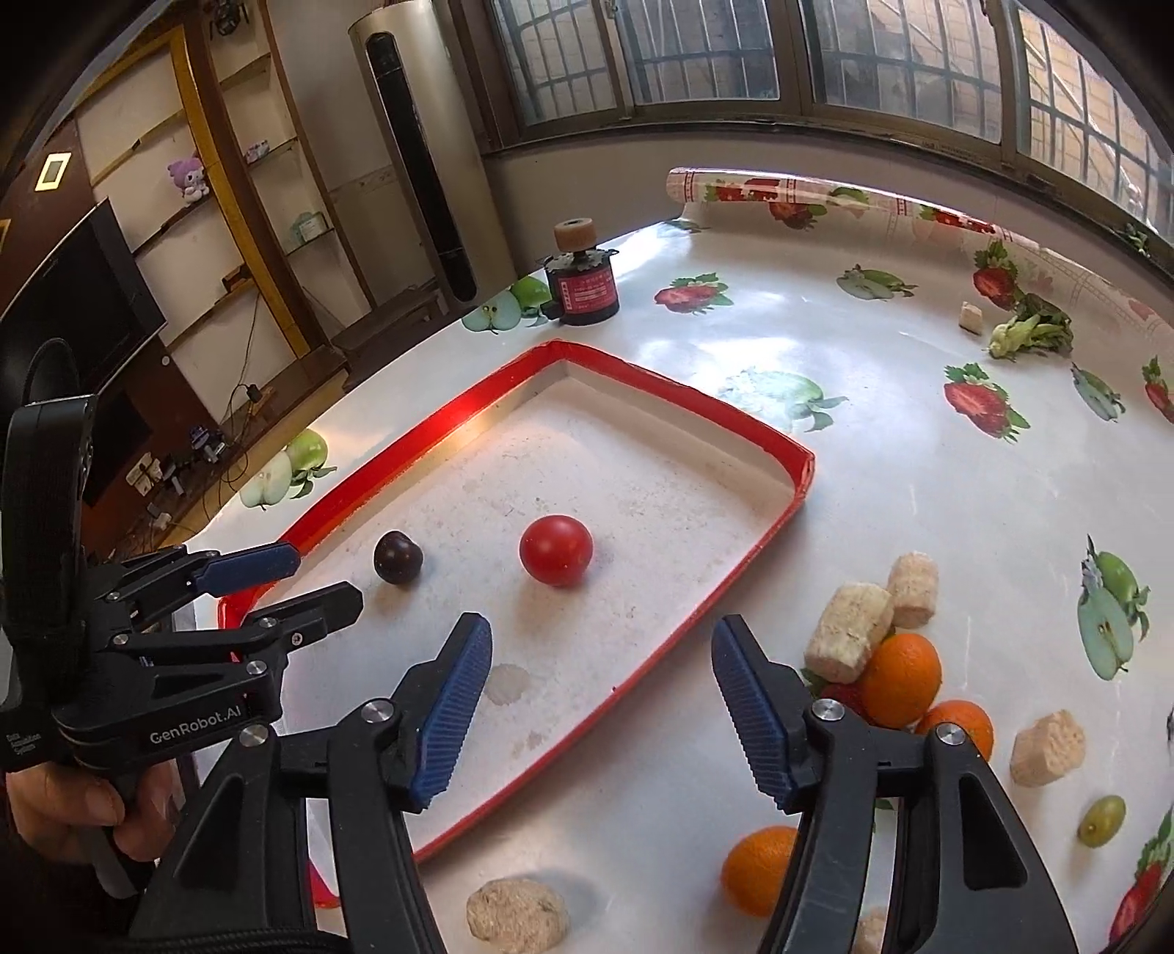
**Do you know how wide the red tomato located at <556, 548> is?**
My estimate is 1.2 inches.

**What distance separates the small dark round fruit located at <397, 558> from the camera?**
8.4 inches or so.

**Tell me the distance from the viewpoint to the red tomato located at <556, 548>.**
Roughly 7.6 inches.

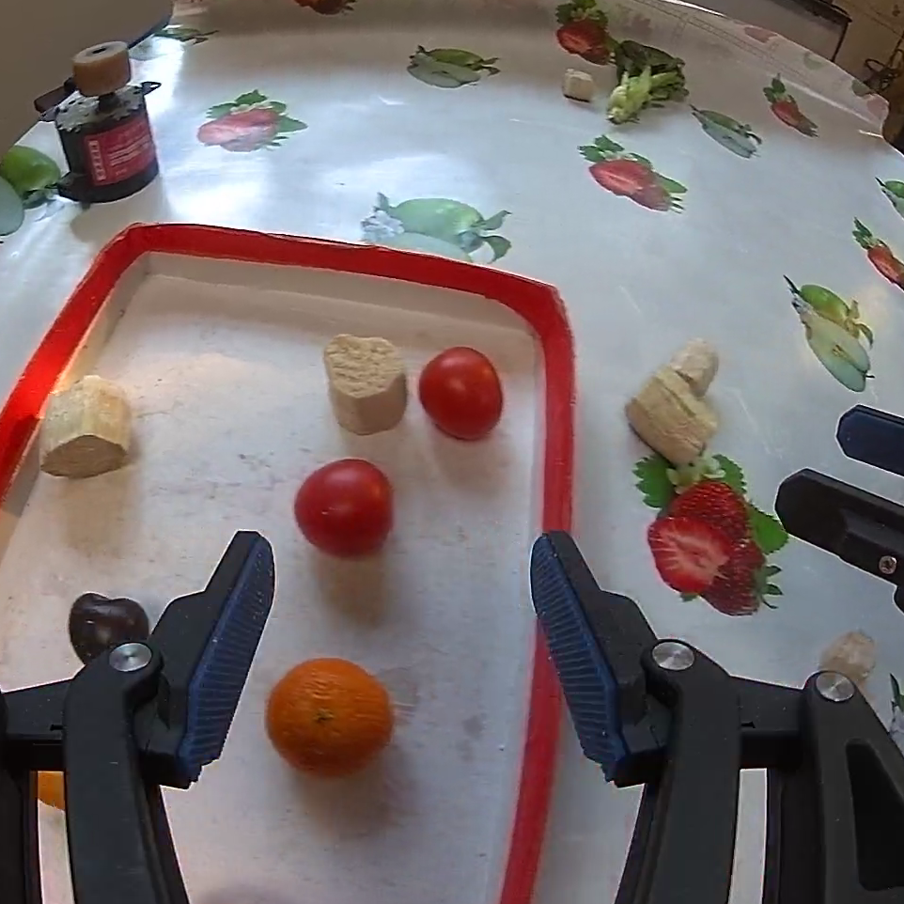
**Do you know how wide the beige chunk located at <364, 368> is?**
My estimate is 1.0 inches.

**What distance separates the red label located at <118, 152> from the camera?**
11.2 inches or so.

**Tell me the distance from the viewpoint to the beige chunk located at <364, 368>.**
Roughly 8.0 inches.

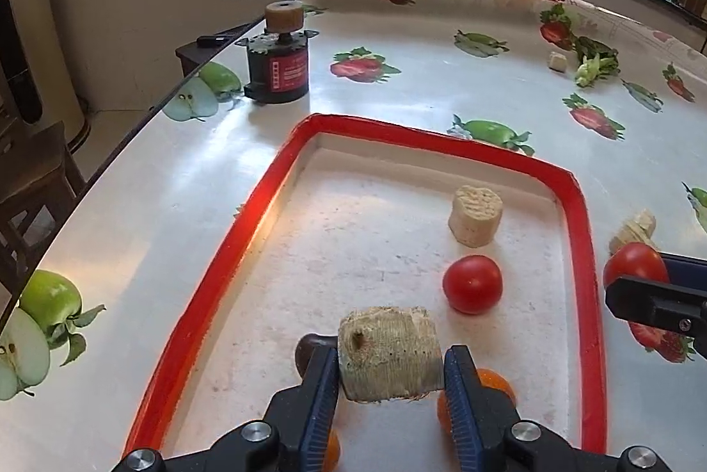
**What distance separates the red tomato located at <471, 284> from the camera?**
7.9 inches or so.

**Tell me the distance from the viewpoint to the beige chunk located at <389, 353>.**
Roughly 4.3 inches.

